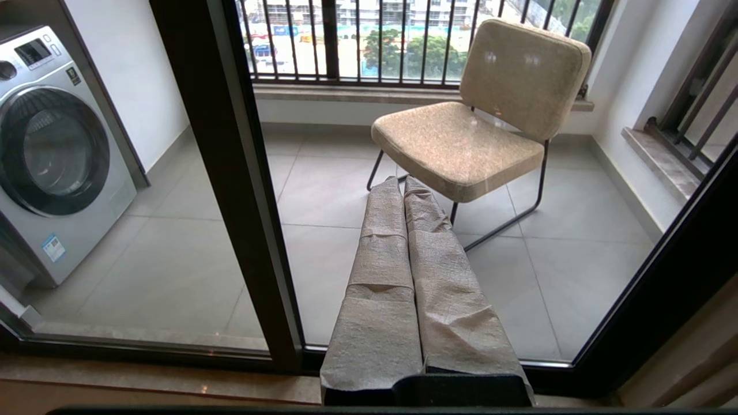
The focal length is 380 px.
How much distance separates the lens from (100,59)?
153.0 cm

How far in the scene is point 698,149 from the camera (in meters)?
1.518

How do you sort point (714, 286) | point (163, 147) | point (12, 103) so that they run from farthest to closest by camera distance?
point (163, 147) → point (12, 103) → point (714, 286)

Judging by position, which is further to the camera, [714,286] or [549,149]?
[549,149]

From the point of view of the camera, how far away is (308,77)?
83.34 inches

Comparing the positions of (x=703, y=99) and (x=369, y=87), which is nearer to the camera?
(x=703, y=99)

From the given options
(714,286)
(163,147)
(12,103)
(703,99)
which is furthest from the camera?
(163,147)

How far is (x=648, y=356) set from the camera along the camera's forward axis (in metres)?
0.858

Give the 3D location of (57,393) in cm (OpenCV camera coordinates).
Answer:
(-95.7, 52.7, 114.6)

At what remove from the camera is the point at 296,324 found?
1051 mm

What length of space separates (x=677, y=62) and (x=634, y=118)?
26.9 centimetres

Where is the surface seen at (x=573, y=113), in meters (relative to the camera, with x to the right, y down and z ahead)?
(1.122, -0.595, 2.081)

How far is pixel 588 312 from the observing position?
134.4 centimetres

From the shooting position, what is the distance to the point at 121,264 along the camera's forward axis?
1537 mm

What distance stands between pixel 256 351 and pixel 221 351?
4.27 inches

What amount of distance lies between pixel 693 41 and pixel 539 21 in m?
0.641

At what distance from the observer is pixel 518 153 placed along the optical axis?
1.417m

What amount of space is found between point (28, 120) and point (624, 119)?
8.023 ft

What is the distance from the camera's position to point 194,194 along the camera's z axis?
1.829 metres

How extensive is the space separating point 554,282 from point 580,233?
317 millimetres

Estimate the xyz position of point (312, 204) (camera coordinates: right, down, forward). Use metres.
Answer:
(-0.277, -0.072, 1.786)

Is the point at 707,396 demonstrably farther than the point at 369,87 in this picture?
No

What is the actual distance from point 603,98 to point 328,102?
1.470 meters
